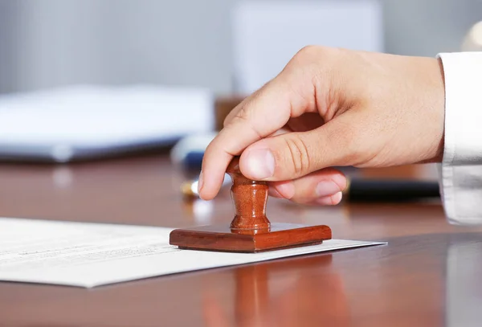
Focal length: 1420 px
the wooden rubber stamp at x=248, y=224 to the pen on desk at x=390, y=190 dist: 25.4cm.
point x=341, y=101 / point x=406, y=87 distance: 3.7cm.
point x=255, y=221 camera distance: 72.5cm.
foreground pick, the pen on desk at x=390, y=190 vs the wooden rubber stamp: The wooden rubber stamp.
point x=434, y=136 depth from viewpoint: 79.2cm.
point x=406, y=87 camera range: 78.1cm.
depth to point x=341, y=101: 77.8cm.
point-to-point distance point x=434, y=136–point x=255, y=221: 12.9cm.
